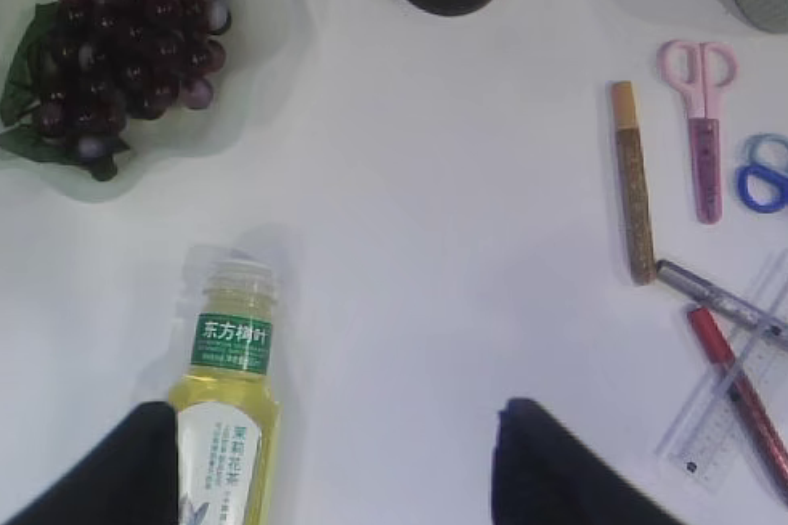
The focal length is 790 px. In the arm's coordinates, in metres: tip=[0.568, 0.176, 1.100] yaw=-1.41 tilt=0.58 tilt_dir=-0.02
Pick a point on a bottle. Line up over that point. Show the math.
Bottle: at (222, 466)
Where the gripper would land: (264, 421)
Offset right in the image ≈ -0.020 m
Offset up in the image ≈ -0.021 m
Image right, in the arm's axes = (cos(yaw), sin(yaw)) = (cos(-1.41), sin(-1.41)) = (0.160, -0.987)
Image up, in the arm's axes = (-sin(yaw), cos(yaw)) = (0.987, 0.160)
Move = offset right × image right + offset up × image up = -0.020 × (0.160, -0.987) + (-0.021) × (0.987, 0.160) = (-0.024, 0.016) m
New position = tip + move = (0.568, 0.176) + (-0.024, 0.016) = (0.544, 0.192) m
Length of the move = √((-0.024)² + 0.016²) = 0.029 m
Lined up to begin with (within 0.02 m)? 0.029 ≥ 0.02, so no
